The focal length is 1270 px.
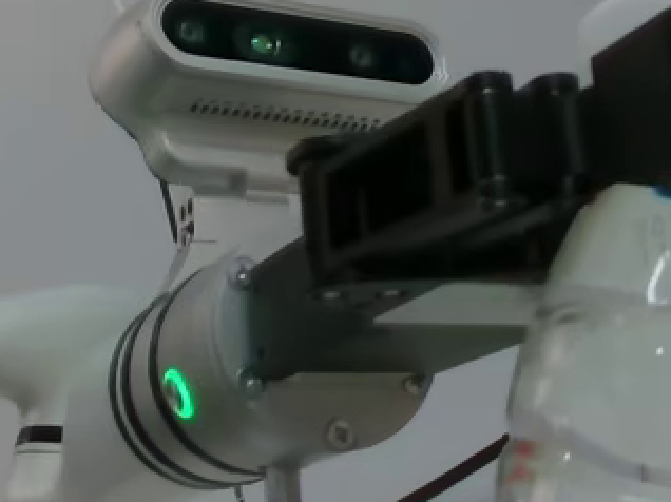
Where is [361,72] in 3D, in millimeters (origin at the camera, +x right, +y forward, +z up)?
(7, 316, 44)

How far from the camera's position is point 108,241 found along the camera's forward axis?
75.6 centimetres

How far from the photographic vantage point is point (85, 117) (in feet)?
2.445

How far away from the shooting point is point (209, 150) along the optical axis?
0.320 m

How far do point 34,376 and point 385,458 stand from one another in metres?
0.420

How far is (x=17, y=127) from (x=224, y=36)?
465 millimetres

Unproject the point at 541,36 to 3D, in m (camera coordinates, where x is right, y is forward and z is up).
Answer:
(0.127, 0.782, 0.132)

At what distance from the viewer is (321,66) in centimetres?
31.1

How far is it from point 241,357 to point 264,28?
0.261ft

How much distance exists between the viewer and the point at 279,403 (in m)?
0.289

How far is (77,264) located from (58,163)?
60 millimetres

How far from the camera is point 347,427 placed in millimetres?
299

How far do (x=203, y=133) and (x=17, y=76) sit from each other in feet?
1.475

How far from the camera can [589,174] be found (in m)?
0.187

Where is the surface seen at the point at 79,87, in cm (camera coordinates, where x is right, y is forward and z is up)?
(-14.7, 74.2, 9.4)

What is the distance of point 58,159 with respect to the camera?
745mm

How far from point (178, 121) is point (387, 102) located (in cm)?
5.2

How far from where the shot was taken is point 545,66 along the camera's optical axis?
785 millimetres
